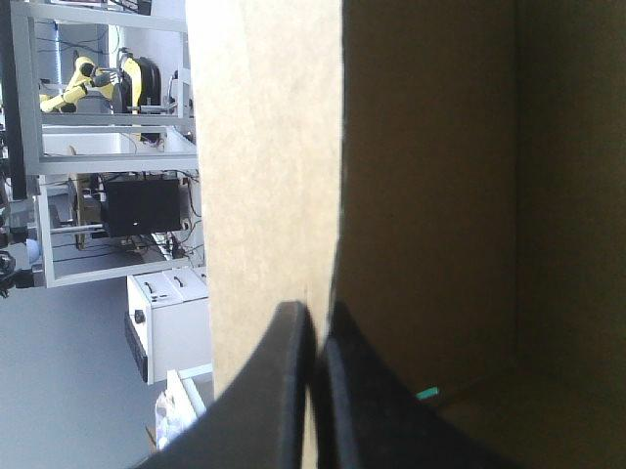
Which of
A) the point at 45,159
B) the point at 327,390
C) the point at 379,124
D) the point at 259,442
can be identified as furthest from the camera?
the point at 45,159

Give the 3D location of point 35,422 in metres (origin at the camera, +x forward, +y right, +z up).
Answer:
(1.389, -0.777, -0.605)

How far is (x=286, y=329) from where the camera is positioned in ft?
0.33

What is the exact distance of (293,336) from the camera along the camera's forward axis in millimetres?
97

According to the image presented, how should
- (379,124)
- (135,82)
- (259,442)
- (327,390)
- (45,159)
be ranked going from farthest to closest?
(135,82), (45,159), (379,124), (327,390), (259,442)

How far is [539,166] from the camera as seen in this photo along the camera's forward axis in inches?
9.33

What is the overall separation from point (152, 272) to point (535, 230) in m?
0.83

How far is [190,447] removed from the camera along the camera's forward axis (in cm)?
6.3

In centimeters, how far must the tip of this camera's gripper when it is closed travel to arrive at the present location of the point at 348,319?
1.8

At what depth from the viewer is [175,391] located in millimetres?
698

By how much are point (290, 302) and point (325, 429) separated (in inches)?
1.20

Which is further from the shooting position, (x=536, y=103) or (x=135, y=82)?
(x=135, y=82)

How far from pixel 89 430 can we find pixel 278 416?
1.56m

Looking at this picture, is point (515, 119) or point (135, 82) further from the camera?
point (135, 82)

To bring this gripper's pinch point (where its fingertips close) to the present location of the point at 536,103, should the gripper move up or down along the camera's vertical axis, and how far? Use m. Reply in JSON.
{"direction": "up", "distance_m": 0.083}

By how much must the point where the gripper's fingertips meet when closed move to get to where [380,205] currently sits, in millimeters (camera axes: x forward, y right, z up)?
(73, 27, 33)

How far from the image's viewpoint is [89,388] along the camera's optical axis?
1.50 meters

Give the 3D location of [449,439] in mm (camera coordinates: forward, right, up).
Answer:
(64, 18, -30)

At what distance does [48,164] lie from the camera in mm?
881

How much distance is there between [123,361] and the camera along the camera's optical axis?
160.1 cm

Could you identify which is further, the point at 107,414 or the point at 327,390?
the point at 107,414

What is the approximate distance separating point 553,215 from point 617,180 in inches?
1.31

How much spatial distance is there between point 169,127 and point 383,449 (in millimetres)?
1095

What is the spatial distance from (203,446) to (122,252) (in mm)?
1061

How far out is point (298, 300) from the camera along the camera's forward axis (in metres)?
0.12

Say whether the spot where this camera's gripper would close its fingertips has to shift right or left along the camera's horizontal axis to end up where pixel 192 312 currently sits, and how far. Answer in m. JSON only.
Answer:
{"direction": "left", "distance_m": 0.194}

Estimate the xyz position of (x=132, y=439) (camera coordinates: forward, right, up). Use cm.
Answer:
(136.5, -49.3, -64.1)
